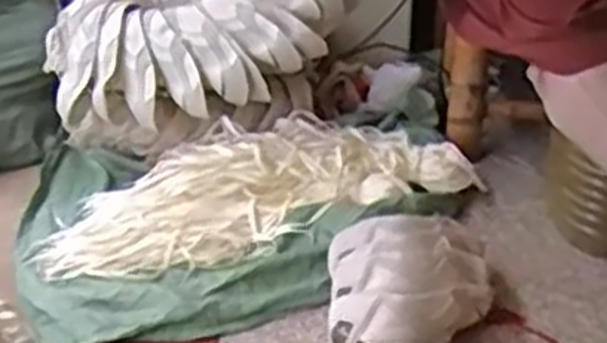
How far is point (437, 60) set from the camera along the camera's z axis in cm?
192.9

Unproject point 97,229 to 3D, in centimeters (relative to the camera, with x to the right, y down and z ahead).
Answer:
(-31.7, 8.9, 149.5)

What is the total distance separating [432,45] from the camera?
1.92 meters

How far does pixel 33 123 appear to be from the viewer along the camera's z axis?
5.720 feet

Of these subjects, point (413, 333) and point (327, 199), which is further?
point (327, 199)

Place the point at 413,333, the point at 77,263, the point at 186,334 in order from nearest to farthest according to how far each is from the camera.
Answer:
the point at 413,333, the point at 186,334, the point at 77,263

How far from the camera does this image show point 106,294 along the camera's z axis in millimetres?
1374

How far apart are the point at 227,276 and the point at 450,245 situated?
0.32 metres

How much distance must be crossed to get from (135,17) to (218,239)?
376 mm

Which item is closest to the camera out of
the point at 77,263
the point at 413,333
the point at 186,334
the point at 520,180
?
the point at 413,333

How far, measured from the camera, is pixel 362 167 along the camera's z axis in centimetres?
154.4

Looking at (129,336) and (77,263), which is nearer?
(129,336)

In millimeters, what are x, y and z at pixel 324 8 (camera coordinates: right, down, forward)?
(32, -256, 1549)

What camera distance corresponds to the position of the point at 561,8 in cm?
123.9

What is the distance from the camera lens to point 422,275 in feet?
4.01

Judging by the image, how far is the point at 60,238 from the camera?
4.944ft

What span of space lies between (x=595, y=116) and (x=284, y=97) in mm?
520

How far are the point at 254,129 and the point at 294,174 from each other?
120mm

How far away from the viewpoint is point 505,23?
1.31 metres

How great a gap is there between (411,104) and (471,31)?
23.0 centimetres

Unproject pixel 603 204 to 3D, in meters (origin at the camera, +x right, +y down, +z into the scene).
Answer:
(0.420, 0.046, 1.426)

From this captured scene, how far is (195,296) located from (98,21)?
472 mm
